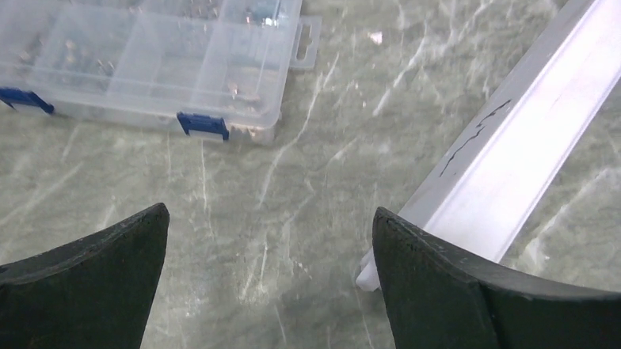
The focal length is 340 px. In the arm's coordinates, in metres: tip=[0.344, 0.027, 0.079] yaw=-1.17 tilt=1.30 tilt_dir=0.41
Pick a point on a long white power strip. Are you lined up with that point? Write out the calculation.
Long white power strip: pixel (504, 162)
Where the gripper would land if lowered straight down: (276, 244)
Offset right in the image ≈ 0.098 m
Offset up in the image ≈ 0.018 m
Image right, in the arm's axes = (cos(yaw), sin(yaw)) = (cos(-1.17), sin(-1.17)) = (0.390, -0.921)
Image up, in the arm's axes = (-sin(yaw), cos(yaw)) = (0.921, 0.390)
Move = offset right · image right + offset up · image up = 0.098 · (0.390, -0.921) + 0.018 · (0.921, 0.390) = (0.055, -0.083) m
New position = tip + move = (0.344, 0.027) + (0.055, -0.083) = (0.399, -0.056) m
Length of the move = √(0.055² + (-0.083)²) = 0.100 m
Lined up (within 0.02 m)? 0.100 ≥ 0.02, so no
